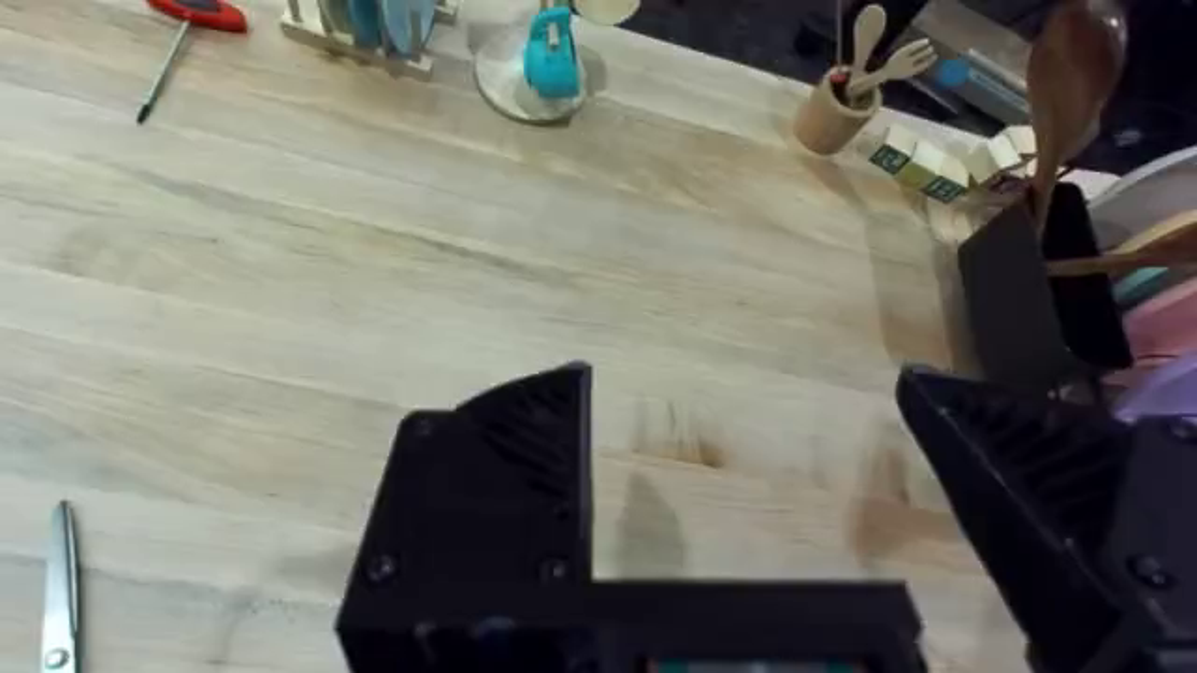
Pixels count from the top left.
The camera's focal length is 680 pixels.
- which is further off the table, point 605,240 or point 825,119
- Point 825,119.
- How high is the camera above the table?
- About 50.5 cm.
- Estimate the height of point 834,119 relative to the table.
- About 4.5 cm.
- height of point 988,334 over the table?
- About 5.3 cm.
